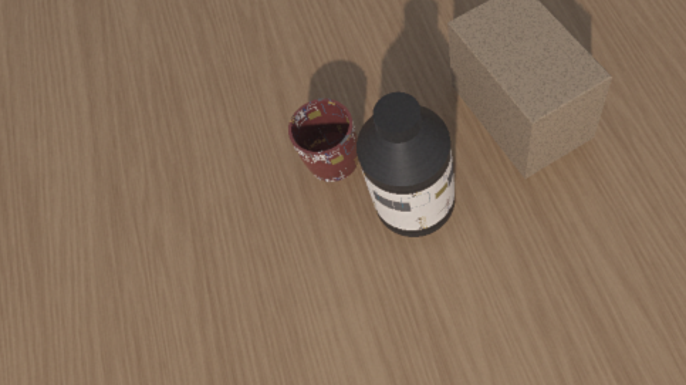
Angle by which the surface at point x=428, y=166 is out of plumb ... 35°
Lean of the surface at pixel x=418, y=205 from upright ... 0°
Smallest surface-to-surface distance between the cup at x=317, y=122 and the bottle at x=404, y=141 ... 2.2 cm
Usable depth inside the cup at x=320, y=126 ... 4.5 cm
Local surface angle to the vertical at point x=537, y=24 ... 90°
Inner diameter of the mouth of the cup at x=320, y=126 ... 4.5 cm
